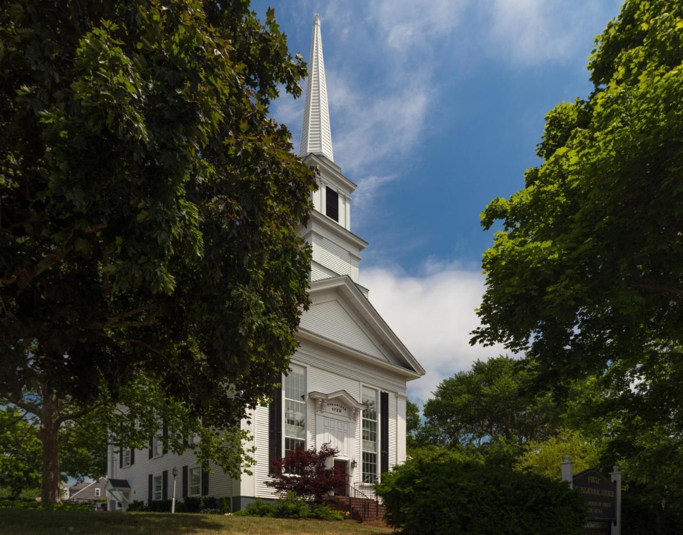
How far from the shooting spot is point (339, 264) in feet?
116

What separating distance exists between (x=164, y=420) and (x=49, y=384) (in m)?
6.90

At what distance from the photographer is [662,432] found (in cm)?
2269

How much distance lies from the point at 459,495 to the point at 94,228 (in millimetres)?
9583

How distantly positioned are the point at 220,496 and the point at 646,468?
16.0m

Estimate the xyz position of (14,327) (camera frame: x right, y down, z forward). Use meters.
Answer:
(-5.92, 1.08, 10.91)

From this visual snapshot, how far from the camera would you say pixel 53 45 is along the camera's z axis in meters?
8.35

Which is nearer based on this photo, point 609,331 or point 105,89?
point 105,89

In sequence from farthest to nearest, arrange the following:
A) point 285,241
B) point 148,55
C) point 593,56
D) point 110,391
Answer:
point 593,56, point 110,391, point 285,241, point 148,55

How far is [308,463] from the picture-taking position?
77.0ft

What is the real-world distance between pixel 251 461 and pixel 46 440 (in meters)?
6.60

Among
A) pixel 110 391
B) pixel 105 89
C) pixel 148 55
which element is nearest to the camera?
pixel 105 89

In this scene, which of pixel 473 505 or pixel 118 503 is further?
pixel 118 503

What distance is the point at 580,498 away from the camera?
14.7m

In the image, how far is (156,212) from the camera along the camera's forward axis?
839cm

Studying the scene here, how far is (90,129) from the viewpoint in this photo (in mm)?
7734

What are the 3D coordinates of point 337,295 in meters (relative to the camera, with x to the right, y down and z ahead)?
(-0.20, 1.45, 30.91)

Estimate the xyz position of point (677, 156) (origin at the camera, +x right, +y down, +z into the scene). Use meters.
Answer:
(6.85, -2.28, 12.31)

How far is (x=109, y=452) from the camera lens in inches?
1635

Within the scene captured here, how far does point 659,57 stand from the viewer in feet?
45.8

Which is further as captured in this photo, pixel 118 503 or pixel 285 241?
pixel 118 503

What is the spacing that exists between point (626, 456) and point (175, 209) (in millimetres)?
20045

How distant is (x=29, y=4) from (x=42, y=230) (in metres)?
3.38
